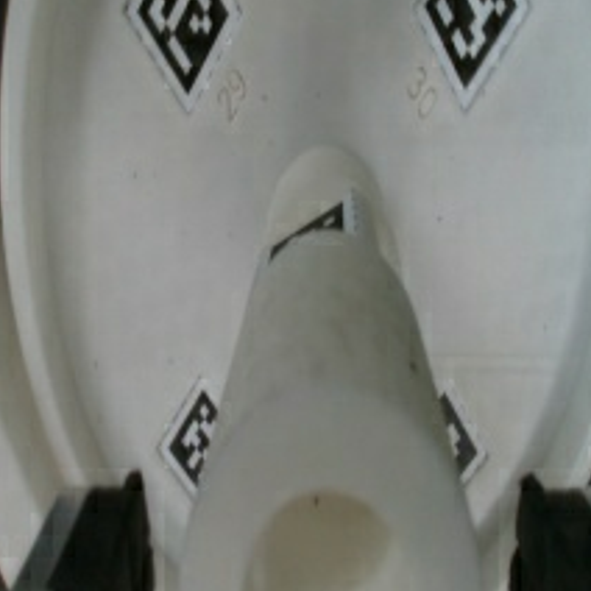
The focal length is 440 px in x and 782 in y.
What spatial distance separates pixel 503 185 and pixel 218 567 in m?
0.12

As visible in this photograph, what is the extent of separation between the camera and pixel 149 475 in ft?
0.56

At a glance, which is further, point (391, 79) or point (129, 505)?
point (391, 79)

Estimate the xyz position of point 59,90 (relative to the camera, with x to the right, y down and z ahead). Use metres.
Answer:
(-0.073, -0.036, 0.138)

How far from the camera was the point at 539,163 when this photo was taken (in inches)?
5.53

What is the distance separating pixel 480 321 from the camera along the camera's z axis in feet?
0.50

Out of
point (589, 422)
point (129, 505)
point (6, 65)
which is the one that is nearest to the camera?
point (129, 505)

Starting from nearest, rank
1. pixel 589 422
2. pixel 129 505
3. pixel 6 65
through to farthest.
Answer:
pixel 129 505 → pixel 6 65 → pixel 589 422

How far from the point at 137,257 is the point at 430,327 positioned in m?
0.10

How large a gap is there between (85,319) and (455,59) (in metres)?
0.13

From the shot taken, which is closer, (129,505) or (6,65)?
(129,505)

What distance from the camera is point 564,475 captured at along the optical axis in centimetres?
15.3

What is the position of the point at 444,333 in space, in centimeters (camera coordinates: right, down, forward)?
(5.2, 0.7, 15.4)

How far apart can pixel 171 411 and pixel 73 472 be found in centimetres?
3.5

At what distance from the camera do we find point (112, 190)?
0.480 feet

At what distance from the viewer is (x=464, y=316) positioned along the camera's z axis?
0.15 meters

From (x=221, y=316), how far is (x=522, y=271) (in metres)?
0.10

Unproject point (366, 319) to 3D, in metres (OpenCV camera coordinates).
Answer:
(0.011, 0.002, 0.067)

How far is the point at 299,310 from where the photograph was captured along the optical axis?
2.75 inches

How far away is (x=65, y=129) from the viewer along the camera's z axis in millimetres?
141

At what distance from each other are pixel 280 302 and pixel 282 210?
0.193 ft

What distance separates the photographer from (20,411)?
0.15 metres
